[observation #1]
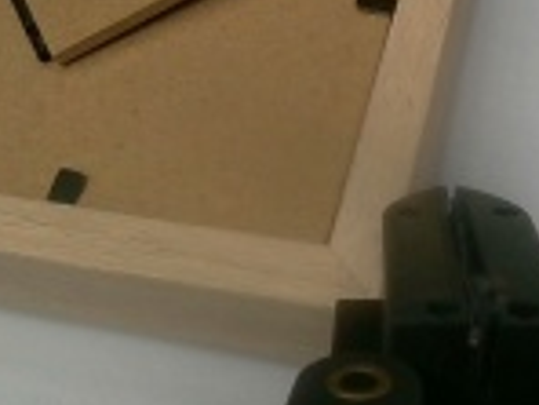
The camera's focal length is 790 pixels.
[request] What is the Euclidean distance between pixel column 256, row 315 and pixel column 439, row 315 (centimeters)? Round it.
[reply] 3 cm
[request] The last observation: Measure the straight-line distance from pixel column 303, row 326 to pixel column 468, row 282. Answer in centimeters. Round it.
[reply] 2 cm
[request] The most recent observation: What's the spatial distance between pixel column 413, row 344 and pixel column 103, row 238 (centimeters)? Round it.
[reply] 6 cm
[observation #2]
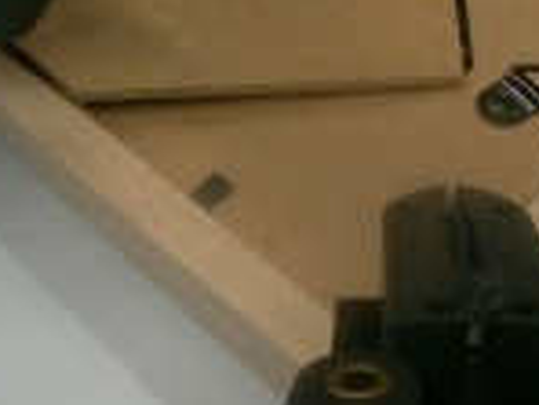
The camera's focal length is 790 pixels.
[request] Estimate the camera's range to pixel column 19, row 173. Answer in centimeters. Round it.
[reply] 18 cm
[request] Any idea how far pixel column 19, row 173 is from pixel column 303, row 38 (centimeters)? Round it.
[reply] 7 cm
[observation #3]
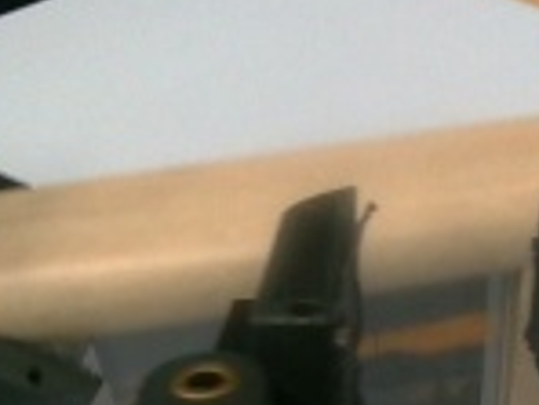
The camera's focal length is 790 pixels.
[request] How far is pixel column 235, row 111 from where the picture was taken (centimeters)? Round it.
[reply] 39 cm
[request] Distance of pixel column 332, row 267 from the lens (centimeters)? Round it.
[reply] 9 cm
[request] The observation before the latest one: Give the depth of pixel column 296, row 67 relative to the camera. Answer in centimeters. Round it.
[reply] 14 cm
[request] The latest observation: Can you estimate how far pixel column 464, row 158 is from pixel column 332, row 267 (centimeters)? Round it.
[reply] 7 cm
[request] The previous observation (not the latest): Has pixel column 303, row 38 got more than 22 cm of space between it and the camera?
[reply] no
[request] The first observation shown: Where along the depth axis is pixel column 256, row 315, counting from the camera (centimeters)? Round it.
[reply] 10 cm
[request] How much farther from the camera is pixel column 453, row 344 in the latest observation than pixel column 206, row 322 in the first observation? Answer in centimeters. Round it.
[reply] 4 cm
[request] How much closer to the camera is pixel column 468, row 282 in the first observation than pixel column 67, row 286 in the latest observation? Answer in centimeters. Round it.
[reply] 6 cm
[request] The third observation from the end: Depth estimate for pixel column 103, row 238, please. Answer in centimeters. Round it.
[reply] 12 cm
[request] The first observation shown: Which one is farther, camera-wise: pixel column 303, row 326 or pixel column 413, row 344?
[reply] pixel column 303, row 326
